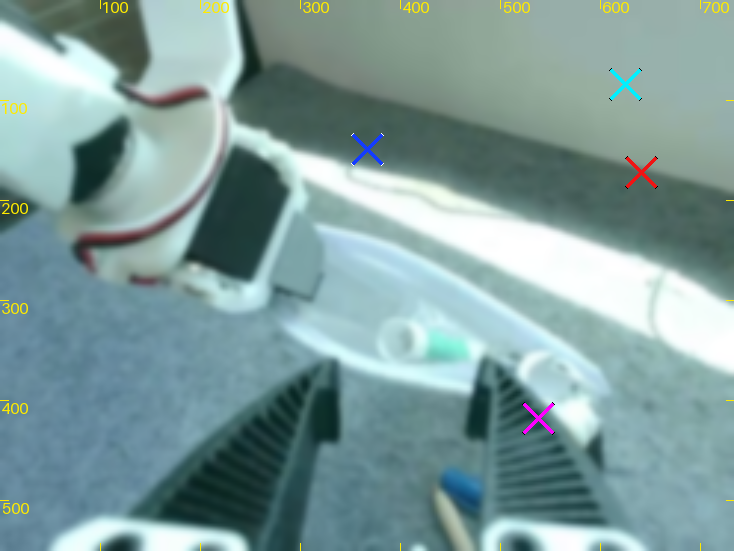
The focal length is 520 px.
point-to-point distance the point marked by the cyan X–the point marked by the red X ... 81 mm
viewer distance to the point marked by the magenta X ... 103 mm
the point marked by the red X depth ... 469 mm
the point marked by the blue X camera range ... 568 mm
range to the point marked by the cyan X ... 435 mm
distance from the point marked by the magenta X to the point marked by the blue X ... 496 mm
